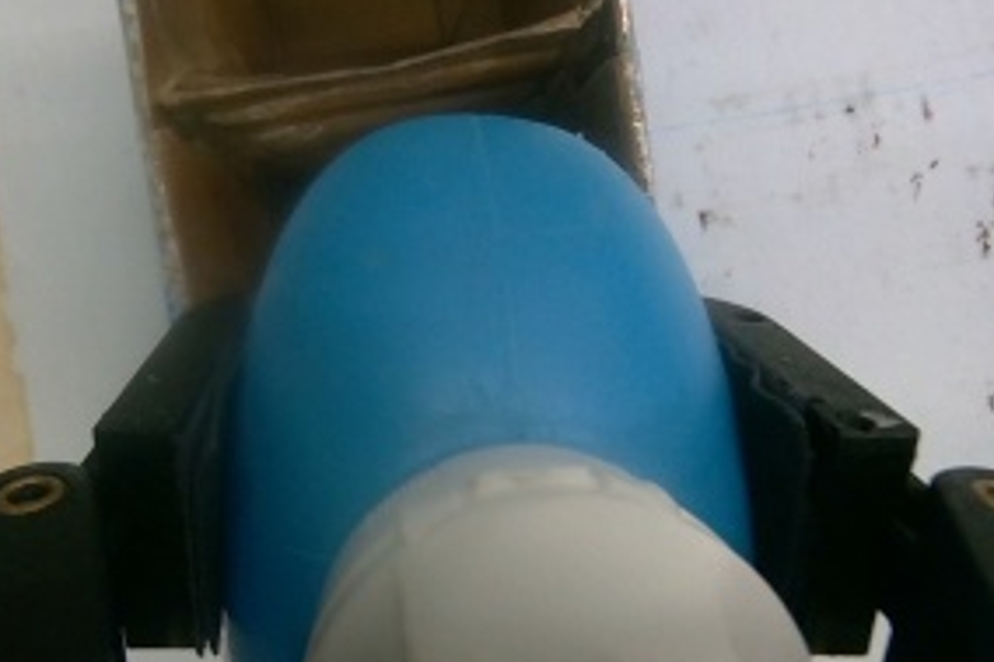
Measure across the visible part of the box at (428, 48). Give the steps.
Physical span ≈ 10.5 cm
Edge pixels: (137, 90), (626, 20)
Span in pixels = √((626 - 137)² + (90 - 20)²) = 494 px
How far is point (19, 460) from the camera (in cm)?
35.3
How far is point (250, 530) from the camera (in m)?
0.078
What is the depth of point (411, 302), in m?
0.080
